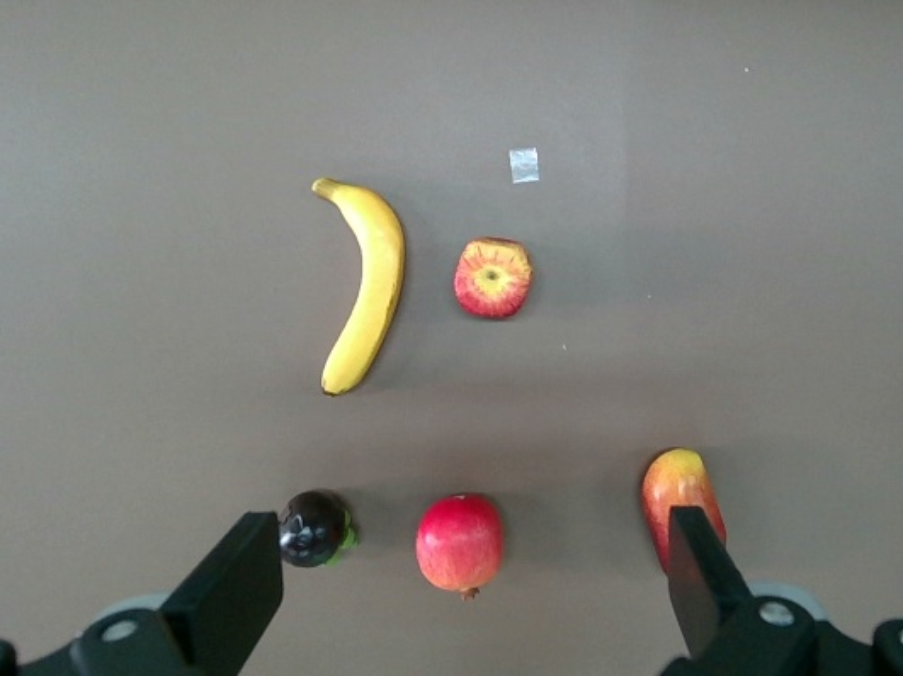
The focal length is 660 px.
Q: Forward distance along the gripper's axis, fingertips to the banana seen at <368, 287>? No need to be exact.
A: 41 cm along the approach axis.
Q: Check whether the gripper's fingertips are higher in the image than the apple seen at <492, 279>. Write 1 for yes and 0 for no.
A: 0.
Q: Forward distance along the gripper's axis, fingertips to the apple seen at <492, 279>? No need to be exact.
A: 38 cm along the approach axis.
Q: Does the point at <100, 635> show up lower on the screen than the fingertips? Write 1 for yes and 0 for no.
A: 1.
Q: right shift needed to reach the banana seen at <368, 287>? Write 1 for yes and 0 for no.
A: 0
